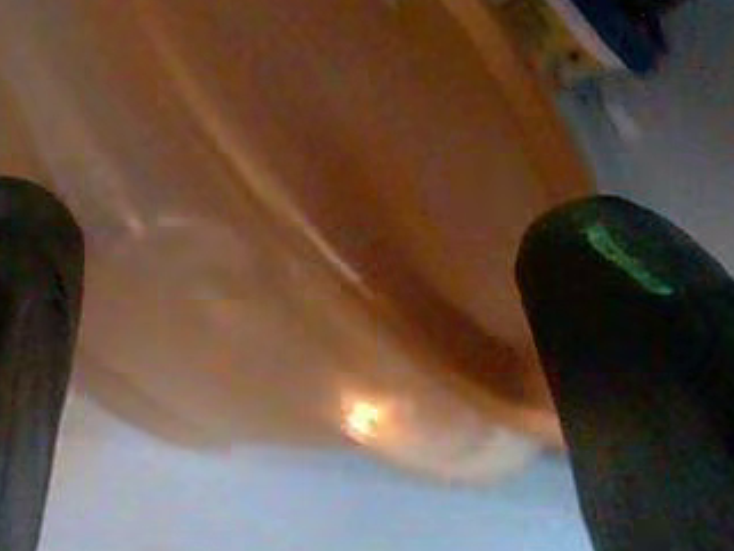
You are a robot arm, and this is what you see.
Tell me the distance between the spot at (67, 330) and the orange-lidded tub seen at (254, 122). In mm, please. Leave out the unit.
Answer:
34
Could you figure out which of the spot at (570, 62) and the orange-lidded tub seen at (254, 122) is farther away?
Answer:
spot at (570, 62)
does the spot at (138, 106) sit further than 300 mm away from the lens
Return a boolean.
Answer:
False
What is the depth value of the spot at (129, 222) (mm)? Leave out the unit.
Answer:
106
